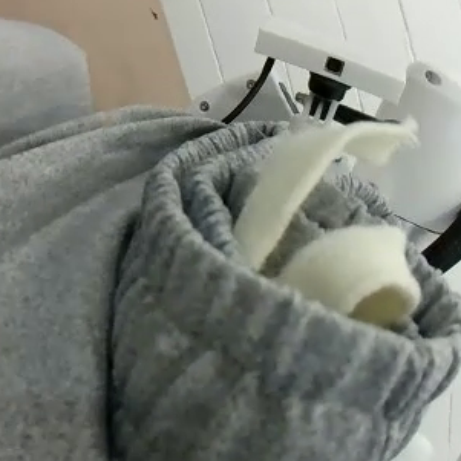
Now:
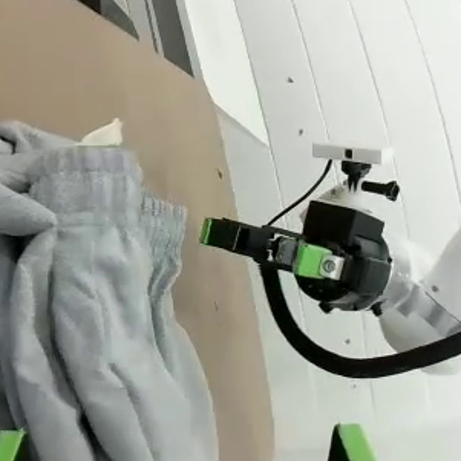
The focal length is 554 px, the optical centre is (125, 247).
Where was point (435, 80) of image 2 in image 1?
out of view
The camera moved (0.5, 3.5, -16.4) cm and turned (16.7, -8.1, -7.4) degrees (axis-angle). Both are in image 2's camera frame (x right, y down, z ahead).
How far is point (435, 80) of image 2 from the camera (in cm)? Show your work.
Same point in image 1: out of view, so can't triangulate
Estimated depth: about 146.5 cm
